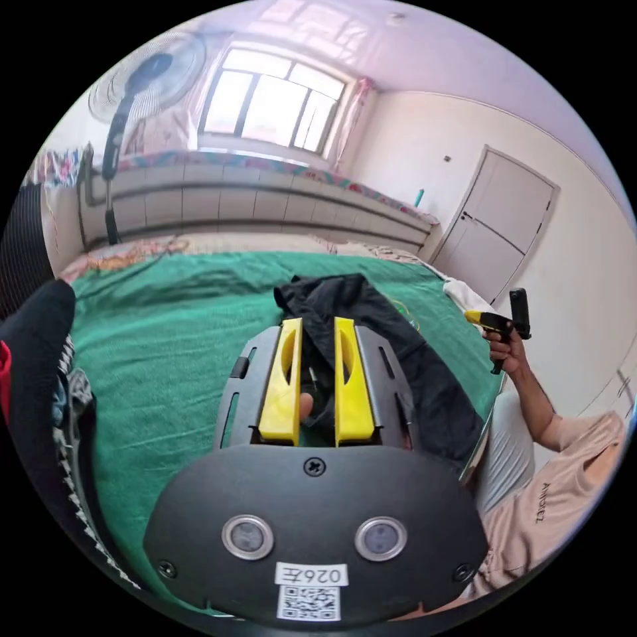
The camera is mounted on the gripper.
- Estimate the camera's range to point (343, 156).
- ~2.81 metres
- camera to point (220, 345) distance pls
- ~0.34 metres
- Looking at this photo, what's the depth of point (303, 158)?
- ~2.54 metres
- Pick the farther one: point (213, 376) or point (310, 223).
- Point (310, 223)
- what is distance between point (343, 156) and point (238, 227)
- ~3.23 metres
